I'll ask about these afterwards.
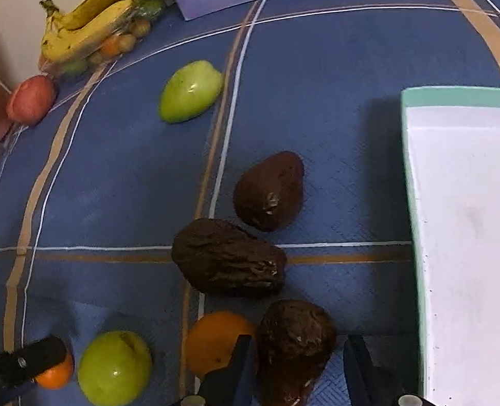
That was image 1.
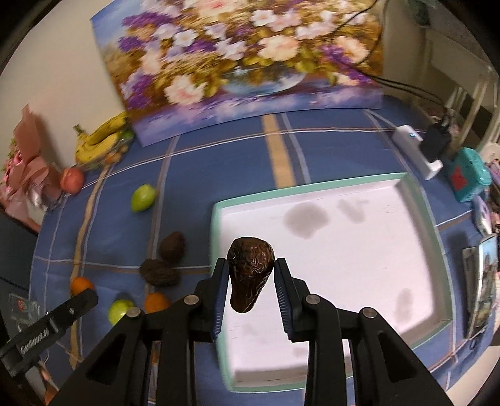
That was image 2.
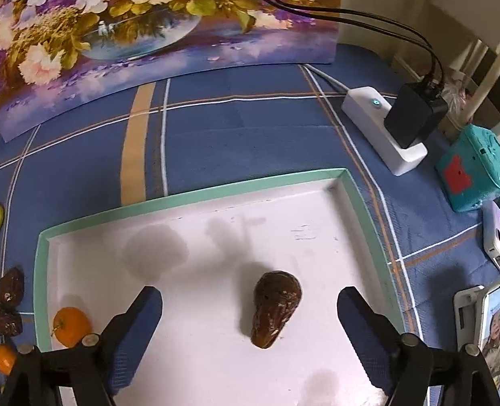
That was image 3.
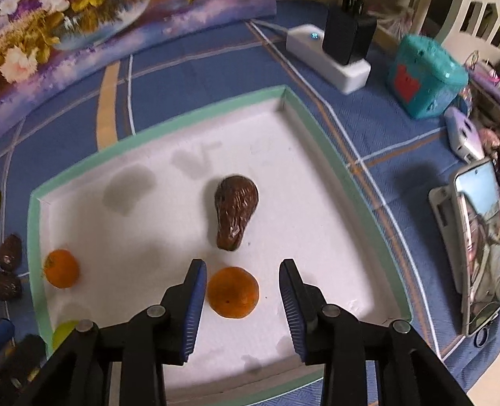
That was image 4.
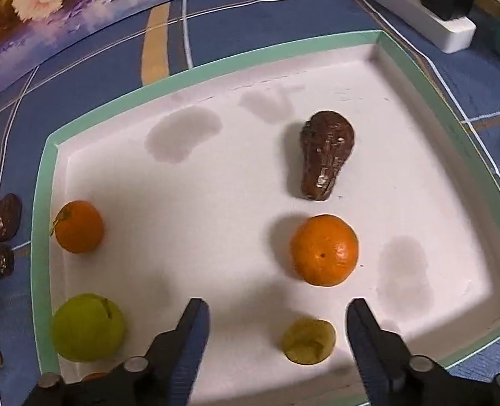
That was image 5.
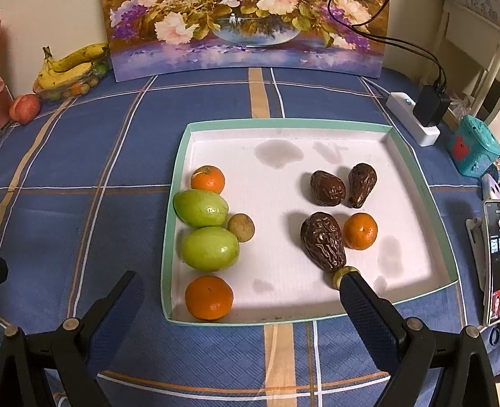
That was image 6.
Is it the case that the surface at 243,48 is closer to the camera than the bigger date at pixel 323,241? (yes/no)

No.

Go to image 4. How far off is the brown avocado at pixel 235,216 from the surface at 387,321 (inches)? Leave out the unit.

6

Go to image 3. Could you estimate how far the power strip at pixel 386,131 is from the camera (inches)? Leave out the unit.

9

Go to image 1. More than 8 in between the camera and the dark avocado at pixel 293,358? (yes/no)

No.

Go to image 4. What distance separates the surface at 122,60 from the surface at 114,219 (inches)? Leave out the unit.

11

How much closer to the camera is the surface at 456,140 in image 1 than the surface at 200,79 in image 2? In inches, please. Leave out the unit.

6

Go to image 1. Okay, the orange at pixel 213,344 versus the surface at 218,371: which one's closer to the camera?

surface at 218,371

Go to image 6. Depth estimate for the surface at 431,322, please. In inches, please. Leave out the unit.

7

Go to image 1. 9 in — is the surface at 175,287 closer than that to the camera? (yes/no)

Yes.

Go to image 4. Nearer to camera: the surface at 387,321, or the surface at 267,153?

surface at 387,321

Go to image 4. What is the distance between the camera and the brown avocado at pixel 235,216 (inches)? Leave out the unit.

7

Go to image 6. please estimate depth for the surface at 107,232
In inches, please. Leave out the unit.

9

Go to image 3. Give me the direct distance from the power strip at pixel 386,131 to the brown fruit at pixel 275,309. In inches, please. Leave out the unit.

8

